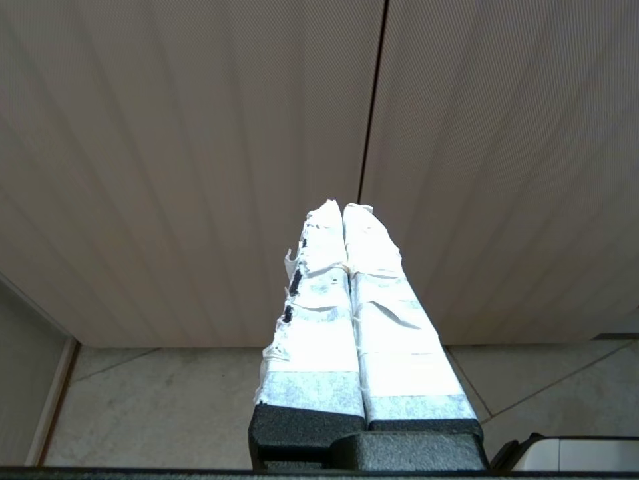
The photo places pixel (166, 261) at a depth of 49.1 centimeters.
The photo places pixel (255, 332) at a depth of 66.5 centimeters.
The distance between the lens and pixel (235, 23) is 26.6 centimeters.
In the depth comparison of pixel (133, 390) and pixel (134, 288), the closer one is pixel (134, 288).
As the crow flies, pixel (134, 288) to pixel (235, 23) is 38.6 centimeters.
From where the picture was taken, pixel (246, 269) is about 50.8 centimeters away.
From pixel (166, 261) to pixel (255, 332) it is 22.3 centimeters.
